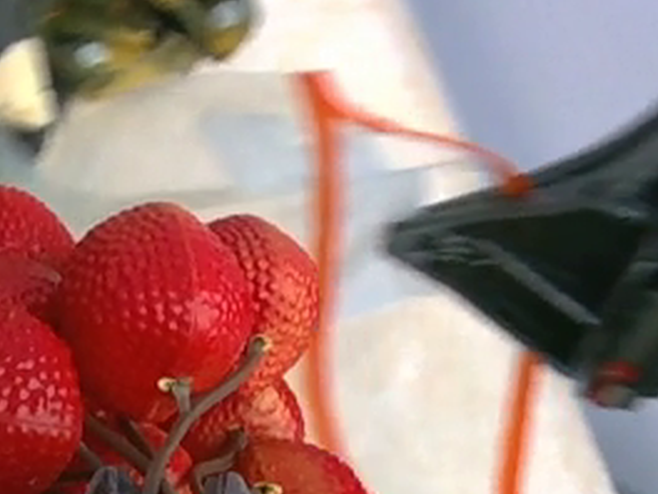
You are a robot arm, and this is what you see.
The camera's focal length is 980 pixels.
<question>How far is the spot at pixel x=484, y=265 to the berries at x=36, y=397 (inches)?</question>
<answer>About 8.6in.</answer>
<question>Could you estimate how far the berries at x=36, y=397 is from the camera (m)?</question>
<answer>About 0.142m.</answer>
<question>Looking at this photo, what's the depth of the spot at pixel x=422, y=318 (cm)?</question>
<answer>About 75.2cm.</answer>
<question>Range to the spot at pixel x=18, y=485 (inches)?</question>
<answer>About 5.6in.</answer>
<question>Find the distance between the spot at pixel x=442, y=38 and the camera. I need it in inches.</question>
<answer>About 37.5in.</answer>
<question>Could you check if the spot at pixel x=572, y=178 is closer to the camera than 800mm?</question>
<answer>Yes.</answer>
